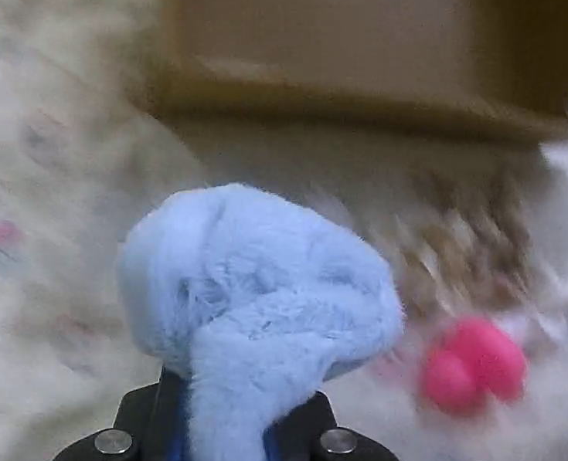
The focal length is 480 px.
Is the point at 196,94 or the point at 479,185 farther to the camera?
the point at 479,185

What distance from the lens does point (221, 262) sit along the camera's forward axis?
94 millimetres

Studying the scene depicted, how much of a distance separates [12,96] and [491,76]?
31.1cm

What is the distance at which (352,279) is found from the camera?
10.4 centimetres

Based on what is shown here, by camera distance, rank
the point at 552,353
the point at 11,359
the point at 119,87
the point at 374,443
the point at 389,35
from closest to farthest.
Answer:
the point at 374,443
the point at 11,359
the point at 119,87
the point at 552,353
the point at 389,35

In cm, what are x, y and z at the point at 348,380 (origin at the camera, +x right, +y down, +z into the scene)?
(3.2, 7.2, 22.1)

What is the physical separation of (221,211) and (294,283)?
0.073 ft

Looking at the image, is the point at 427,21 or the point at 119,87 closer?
the point at 119,87

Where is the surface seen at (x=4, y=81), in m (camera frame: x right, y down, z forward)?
(-0.141, -0.077, 0.204)

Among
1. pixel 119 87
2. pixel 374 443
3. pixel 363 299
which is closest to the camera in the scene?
pixel 374 443

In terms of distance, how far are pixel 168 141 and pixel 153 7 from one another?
0.302ft

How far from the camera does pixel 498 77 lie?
1.031 feet

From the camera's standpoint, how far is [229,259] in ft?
0.309

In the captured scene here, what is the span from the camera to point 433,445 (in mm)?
209

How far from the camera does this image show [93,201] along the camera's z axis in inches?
8.06

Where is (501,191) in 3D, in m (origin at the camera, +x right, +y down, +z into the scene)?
(0.133, -0.023, 0.269)

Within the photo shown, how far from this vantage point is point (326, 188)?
0.250m

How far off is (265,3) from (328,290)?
219 millimetres

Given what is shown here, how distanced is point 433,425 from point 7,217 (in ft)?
0.758

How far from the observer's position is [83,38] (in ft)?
0.761

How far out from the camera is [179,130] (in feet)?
0.746

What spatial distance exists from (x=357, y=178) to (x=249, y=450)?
20.0cm

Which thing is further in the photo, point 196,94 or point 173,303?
point 196,94
